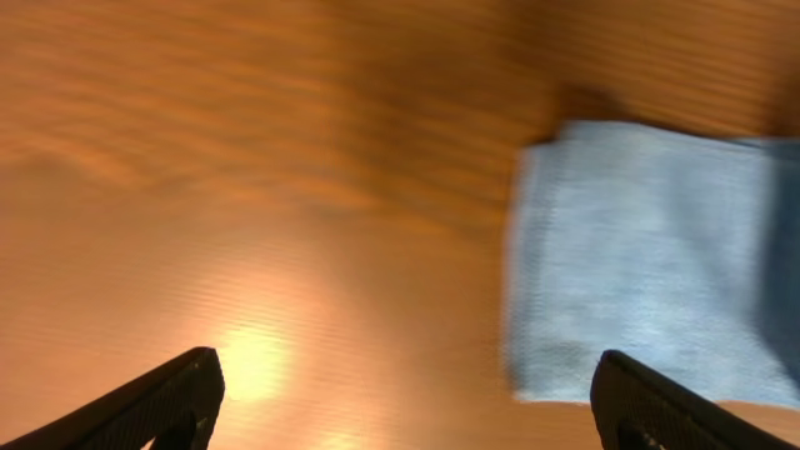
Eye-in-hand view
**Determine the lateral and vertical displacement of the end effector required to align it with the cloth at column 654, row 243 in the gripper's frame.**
Right 14.6cm / down 4.0cm.

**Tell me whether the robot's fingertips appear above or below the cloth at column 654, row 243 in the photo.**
Below.

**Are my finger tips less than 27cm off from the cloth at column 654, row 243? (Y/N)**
Y.

